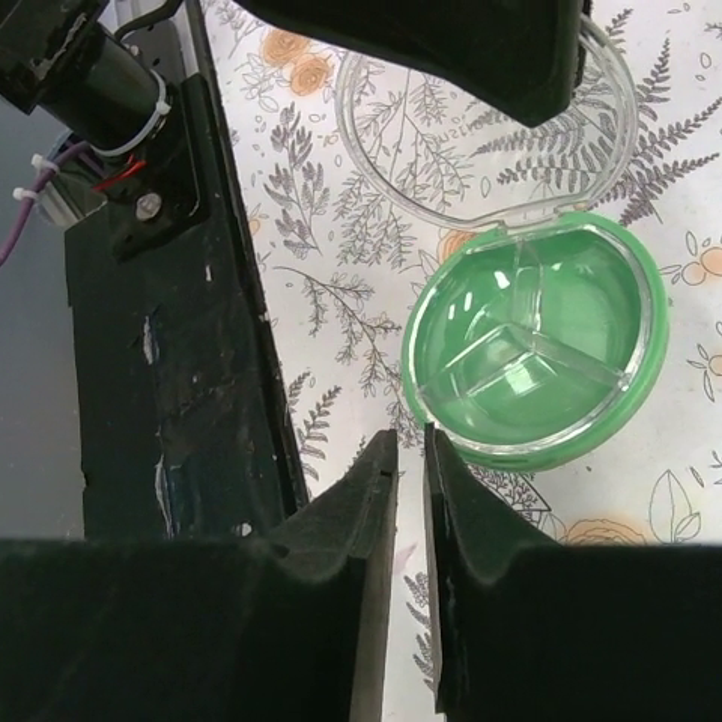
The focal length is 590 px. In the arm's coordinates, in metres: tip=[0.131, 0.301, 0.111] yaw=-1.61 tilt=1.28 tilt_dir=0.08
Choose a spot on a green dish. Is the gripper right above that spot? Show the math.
Green dish: pixel (537, 331)
Spot straight below the gripper: (502, 501)
Offset right in the image ≈ 0.031 m
Offset up in the image ≈ 0.033 m
Image right, in the arm's axes = (cos(yaw), sin(yaw)) = (cos(-1.61), sin(-1.61)) = (-0.039, -0.999)
Image up, in the arm's axes = (-sin(yaw), cos(yaw)) = (0.999, -0.039)
Move = offset right · image right + offset up · image up = 0.031 · (-0.039, -0.999) + 0.033 · (0.999, -0.039) = (0.032, -0.032) m
Target = tip + move = (0.131, 0.301) + (0.032, -0.032) = (0.163, 0.269) m
Length of the move = √(0.032² + (-0.032)²) = 0.045 m
Lined up (within 0.02 m)? 0.045 ≥ 0.02, so no
